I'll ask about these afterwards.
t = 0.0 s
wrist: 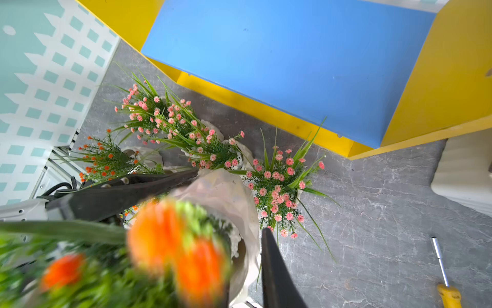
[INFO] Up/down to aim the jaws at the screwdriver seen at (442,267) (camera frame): Down
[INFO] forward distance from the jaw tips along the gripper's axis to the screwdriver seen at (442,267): 13.1 cm
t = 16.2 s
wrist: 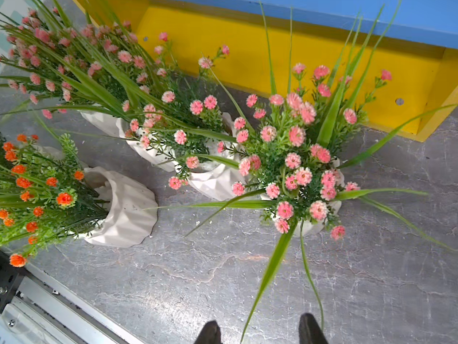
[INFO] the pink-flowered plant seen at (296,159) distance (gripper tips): 10.7 cm
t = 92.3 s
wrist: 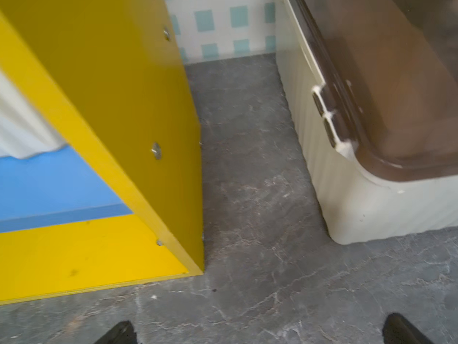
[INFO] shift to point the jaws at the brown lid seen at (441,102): Right by 8.5 cm and up by 7.5 cm
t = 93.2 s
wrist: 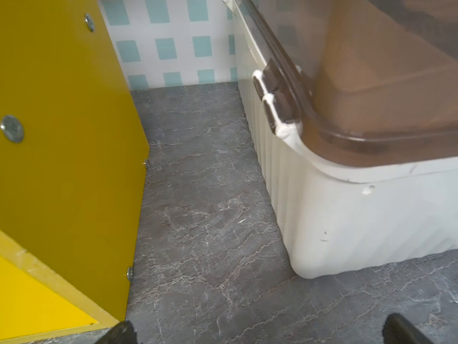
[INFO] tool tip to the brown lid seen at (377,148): 8.6 cm
